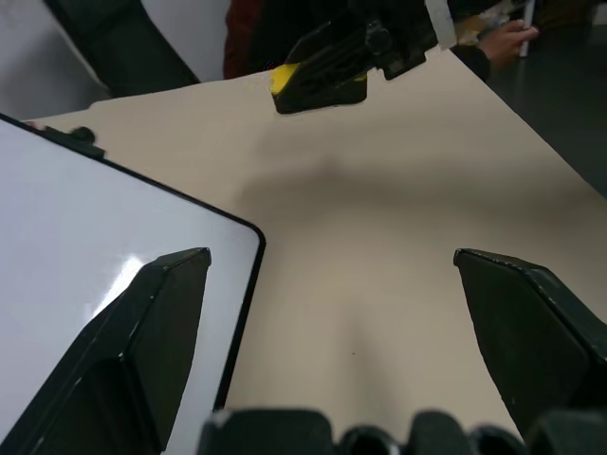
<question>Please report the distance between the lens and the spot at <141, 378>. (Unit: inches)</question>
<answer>about 2.4 in</answer>
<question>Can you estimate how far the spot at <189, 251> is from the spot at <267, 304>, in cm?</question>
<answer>about 11.6 cm</answer>
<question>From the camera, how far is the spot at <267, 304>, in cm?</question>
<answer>about 20.5 cm</answer>
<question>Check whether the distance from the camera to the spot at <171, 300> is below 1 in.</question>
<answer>no</answer>
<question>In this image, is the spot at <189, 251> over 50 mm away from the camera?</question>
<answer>yes</answer>
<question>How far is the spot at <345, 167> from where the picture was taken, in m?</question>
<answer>about 0.302 m</answer>
